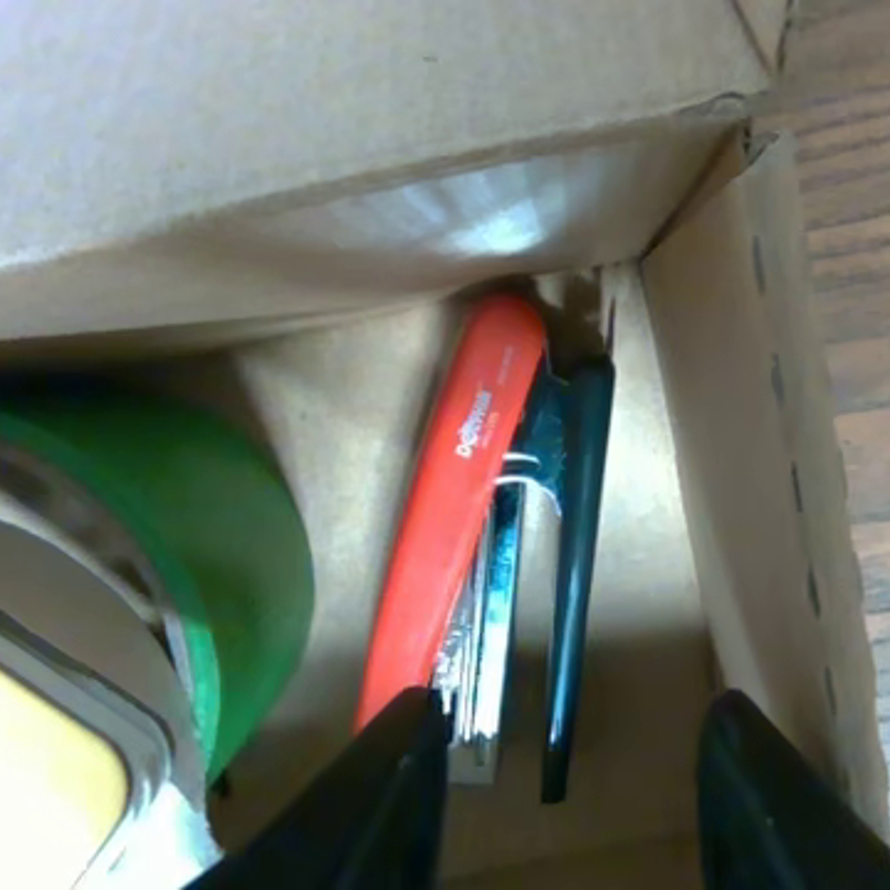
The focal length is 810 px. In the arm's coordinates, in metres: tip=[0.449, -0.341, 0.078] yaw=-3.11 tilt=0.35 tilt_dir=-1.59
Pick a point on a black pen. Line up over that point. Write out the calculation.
Black pen: at (574, 569)
Spot straight below the gripper: (556, 576)
Gap right in the image ≈ 0.003 m
Gap up in the image ≈ 0.002 m
Image right, in the arm's axes = (cos(yaw), sin(yaw)) = (cos(-3.11), sin(-3.11)) = (-1.000, -0.032)
Image up, in the arm's axes = (-sin(yaw), cos(yaw)) = (0.032, -1.000)
Move = gap right × image right + gap up × image up = 0.003 × (-1.000, -0.032) + 0.002 × (0.032, -1.000) = (-0.003, -0.002) m
Goal = tip + move = (0.449, -0.341) + (-0.003, -0.002) = (0.446, -0.343) m
Distance to move = √((-0.003)² + (-0.002)²) = 0.004 m
Lined up to begin with (within 0.02 m)? 0.004 < 0.02, so yes
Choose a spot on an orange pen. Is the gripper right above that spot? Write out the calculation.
Orange pen: at (451, 535)
Spot straight below the gripper: (556, 576)
Gap right in the image ≈ -0.020 m
Gap up in the image ≈ 0.012 m
Image right, in the arm's axes = (cos(yaw), sin(yaw)) = (cos(-3.11), sin(-3.11)) = (-1.000, -0.032)
Image up, in the arm's axes = (-sin(yaw), cos(yaw)) = (0.032, -1.000)
Move = gap right × image right + gap up × image up = -0.020 × (-1.000, -0.032) + 0.012 × (0.032, -1.000) = (0.020, -0.011) m
Goal = tip + move = (0.449, -0.341) + (0.020, -0.011) = (0.469, -0.352) m
Distance to move = √(0.020² + (-0.011)²) = 0.023 m
Lined up (within 0.02 m)? 0.023 ≥ 0.02, so no
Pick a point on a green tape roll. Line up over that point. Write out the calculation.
Green tape roll: at (228, 535)
Spot straight below the gripper: (556, 576)
Gap right in the image ≈ -0.060 m
Gap up in the image ≈ 0.012 m
Image right, in the arm's axes = (cos(yaw), sin(yaw)) = (cos(-3.11), sin(-3.11)) = (-1.000, -0.032)
Image up, in the arm's axes = (-sin(yaw), cos(yaw)) = (0.032, -1.000)
Move = gap right × image right + gap up × image up = -0.060 × (-1.000, -0.032) + 0.012 × (0.032, -1.000) = (0.060, -0.010) m
Goal = tip + move = (0.449, -0.341) + (0.060, -0.010) = (0.509, -0.351) m
Distance to move = √(0.060² + (-0.010)²) = 0.061 m
Lined up to begin with (within 0.02 m)? 0.061 ≥ 0.02, so no
